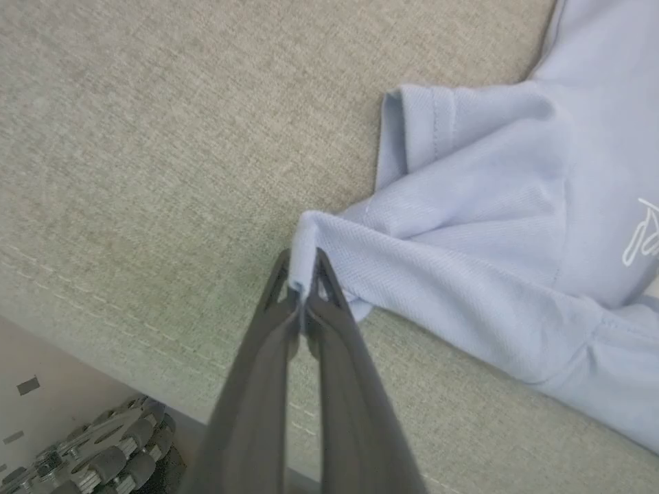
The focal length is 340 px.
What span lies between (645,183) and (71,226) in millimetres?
249

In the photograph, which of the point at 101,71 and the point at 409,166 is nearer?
the point at 101,71

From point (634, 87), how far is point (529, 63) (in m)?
0.062

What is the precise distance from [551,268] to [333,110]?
4.29 inches

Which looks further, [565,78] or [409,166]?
[565,78]

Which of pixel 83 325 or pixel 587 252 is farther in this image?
pixel 587 252

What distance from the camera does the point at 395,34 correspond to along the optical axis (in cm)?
13.2

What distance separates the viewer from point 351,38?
12.5cm

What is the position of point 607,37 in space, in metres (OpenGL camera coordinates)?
(0.133, 0.100, -0.164)

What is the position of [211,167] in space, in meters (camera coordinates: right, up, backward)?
(-0.039, 0.027, -0.107)

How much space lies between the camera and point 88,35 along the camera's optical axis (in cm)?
9.5

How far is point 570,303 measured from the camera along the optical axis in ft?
0.440

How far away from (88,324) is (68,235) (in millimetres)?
30

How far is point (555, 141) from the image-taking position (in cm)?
13.5

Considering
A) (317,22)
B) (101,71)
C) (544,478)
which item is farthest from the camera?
(544,478)

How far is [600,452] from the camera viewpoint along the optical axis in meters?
0.163

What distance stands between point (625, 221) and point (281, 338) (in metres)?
0.179

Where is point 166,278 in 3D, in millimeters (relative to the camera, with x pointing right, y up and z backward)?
(-53, -10, -105)

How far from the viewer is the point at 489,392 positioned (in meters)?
0.144

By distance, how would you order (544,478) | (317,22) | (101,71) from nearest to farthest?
(101,71), (317,22), (544,478)

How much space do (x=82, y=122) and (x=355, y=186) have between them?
0.093m

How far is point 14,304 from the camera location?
9.6 centimetres

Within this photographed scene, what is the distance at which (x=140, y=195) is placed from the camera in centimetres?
10.1
